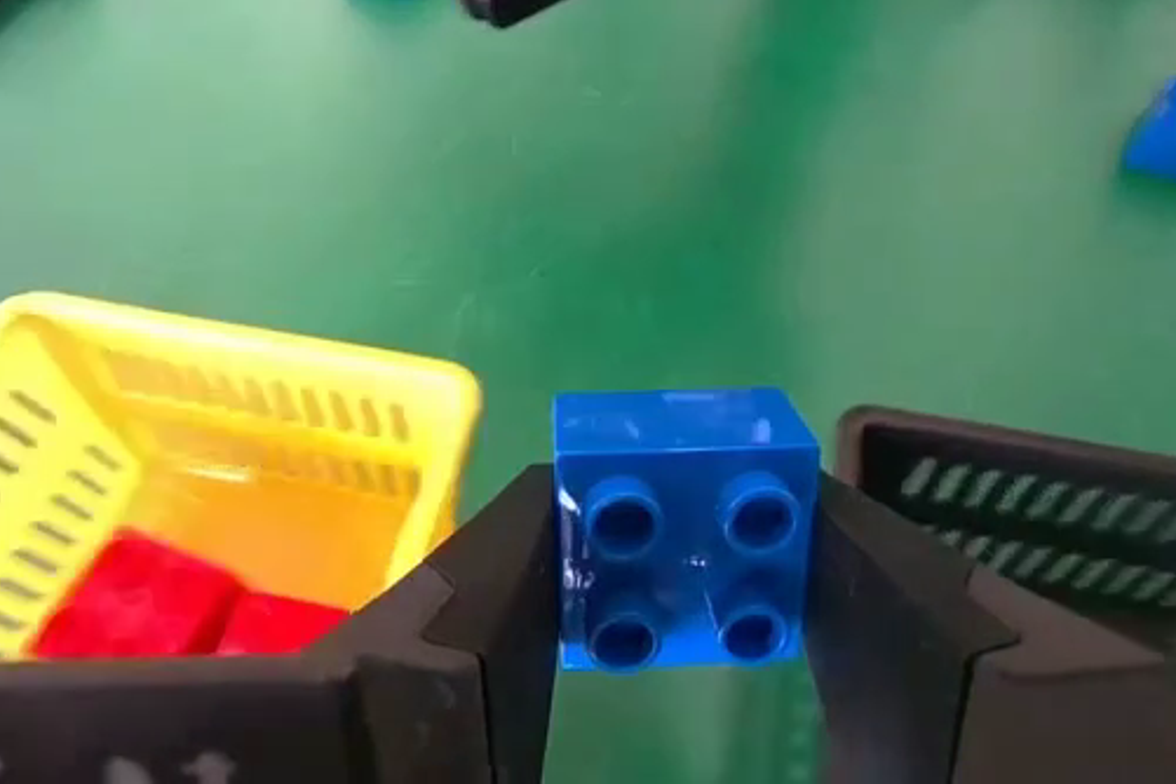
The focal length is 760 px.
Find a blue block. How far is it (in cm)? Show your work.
Position in the image: (684, 526)
Opposite edges: (683, 389), (692, 664)
Apparent span = sqrt((692 - 683)**2 + (664 - 389)**2) = 275 px
Real span ~ 3.4 cm
Depth = focal length * real span / apparent span = 760 * 3.4 / 275 = 9.4 cm
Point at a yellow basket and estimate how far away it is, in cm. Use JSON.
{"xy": [158, 470], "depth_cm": 20.1}
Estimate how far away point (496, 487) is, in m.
0.201
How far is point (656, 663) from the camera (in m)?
0.093
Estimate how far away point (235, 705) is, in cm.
3.4
